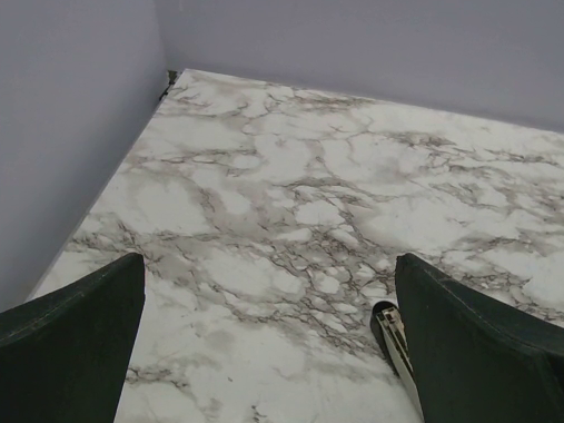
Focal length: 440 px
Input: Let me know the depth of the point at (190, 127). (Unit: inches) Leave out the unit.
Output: 24.4
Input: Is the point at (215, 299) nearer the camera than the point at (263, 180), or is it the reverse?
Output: point at (215, 299)
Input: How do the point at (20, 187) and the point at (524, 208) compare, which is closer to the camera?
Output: point at (20, 187)
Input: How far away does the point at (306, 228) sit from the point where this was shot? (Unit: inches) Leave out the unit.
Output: 20.1
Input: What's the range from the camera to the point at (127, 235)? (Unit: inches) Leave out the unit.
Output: 19.6
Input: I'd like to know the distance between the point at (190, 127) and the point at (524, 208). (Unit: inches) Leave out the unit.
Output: 18.1
